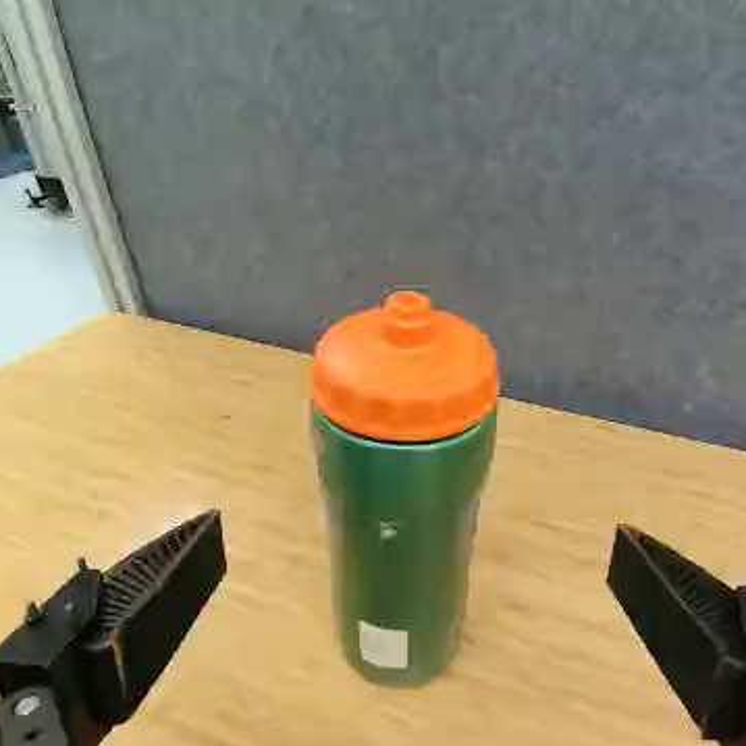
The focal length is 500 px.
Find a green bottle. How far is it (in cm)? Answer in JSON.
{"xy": [404, 387], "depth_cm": 16.3}
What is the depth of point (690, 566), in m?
0.151
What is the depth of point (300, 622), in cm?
31.3
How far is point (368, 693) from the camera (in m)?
0.282
